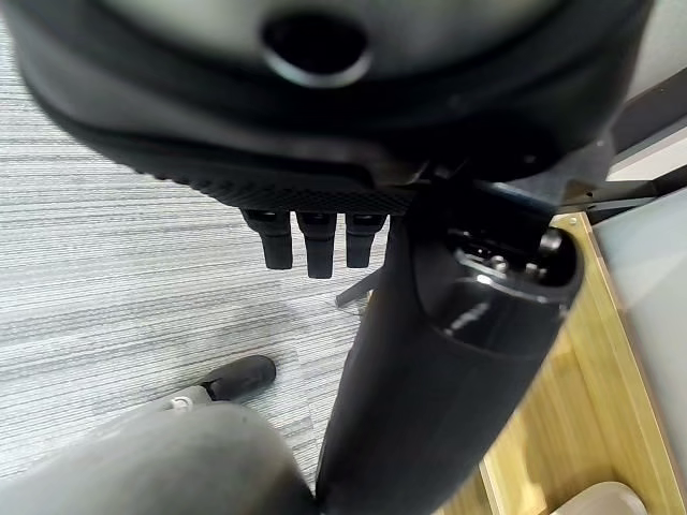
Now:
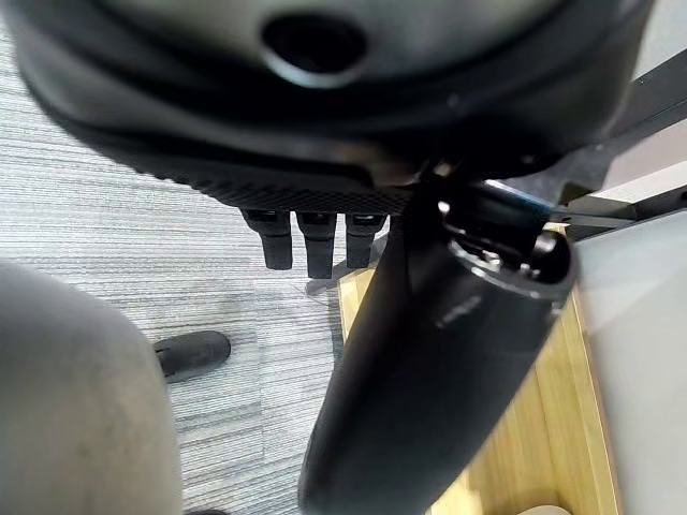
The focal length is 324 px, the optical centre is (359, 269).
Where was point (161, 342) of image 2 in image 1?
[213, 373]
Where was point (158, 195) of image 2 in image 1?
[188, 235]
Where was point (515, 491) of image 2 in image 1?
[573, 472]
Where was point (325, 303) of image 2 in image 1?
[356, 313]
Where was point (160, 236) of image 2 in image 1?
[196, 273]
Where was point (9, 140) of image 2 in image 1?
[44, 204]
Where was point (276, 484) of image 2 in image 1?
hidden
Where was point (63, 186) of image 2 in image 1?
[102, 239]
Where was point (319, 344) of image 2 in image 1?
hidden
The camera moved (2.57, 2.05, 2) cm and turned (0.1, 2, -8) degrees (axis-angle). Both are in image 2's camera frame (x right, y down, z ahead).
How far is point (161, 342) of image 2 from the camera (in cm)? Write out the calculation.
Same point in image 1: (213, 373)
Lens distortion: small
Without the rotation = (213, 373) rotated by (-0.1, -2, 8) degrees = (186, 353)
Shift in x = 186 - 161 = 25 px
Pixels from centre = 186 - 359 = -173 px
Depth = (focal length * move right - pixels from centre * move ahead) / shift = (324 * 2.57 - (-173) * 2) / 25 = (832.68 - (-346)) / 25 = 1178.68 / 25 = 47.1 cm
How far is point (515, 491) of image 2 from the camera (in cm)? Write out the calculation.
Same point in image 1: (573, 472)
Lens distortion: small
Without the rotation = (573, 472) rotated by (-0.1, -2, 8) degrees = (528, 495)
Shift in x = 528 - 515 = 13 px
Pixels from centre = 528 - 359 = 169 px
Depth = (focal length * move right - pixels from centre * move ahead) / shift = (324 * 2.57 - 169 * 2) / 13 = (832.68 - 338) / 13 = 494.68 / 13 = 38.1 cm
